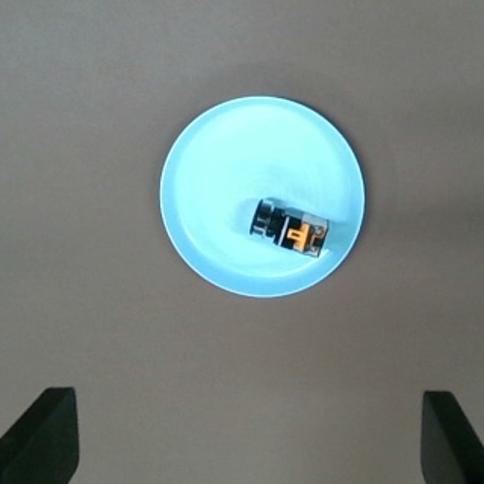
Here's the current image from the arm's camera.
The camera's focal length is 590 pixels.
What's the approach distance from the fingertips to the blue plate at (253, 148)?
Answer: 14.9 inches
gripper cam: up or down to line up with the blue plate?
Answer: up
